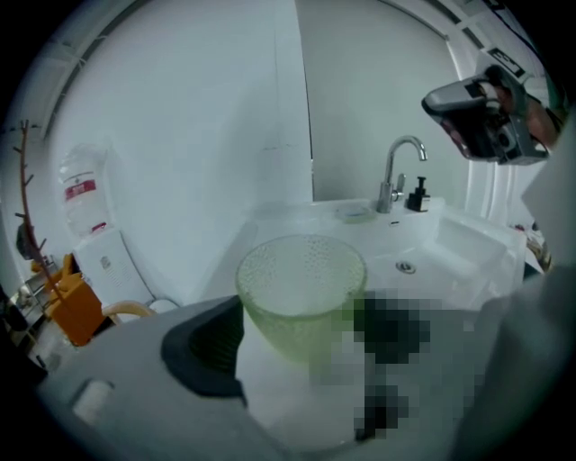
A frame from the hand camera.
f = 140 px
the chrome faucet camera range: 17.2 inches.
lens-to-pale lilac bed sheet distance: No pale lilac bed sheet in this image.
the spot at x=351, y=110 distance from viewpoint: 21.9 inches.
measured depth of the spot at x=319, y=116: 22.1 inches.
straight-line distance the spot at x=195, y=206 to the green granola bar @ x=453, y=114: Not in frame.
